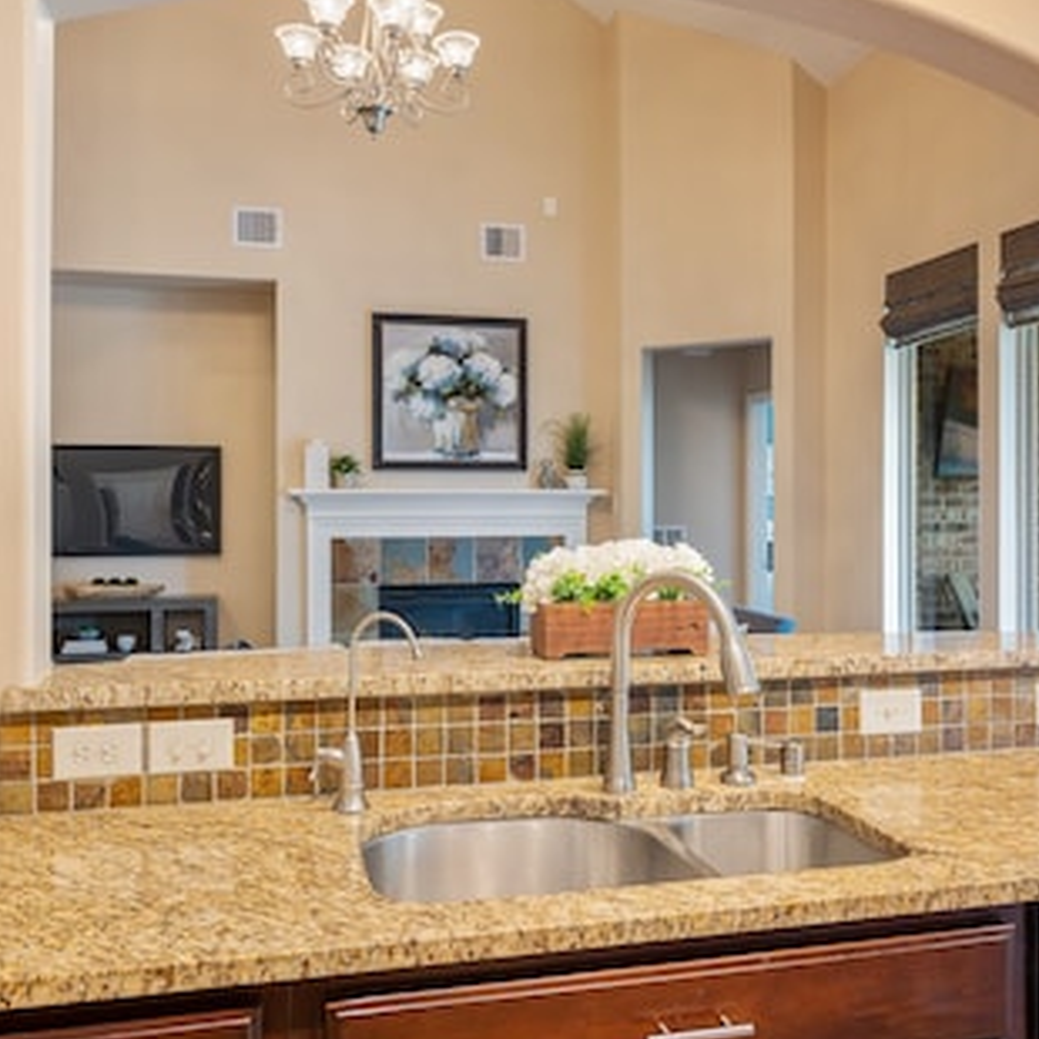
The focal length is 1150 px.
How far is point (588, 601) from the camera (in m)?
2.14
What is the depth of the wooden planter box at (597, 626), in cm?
213.3
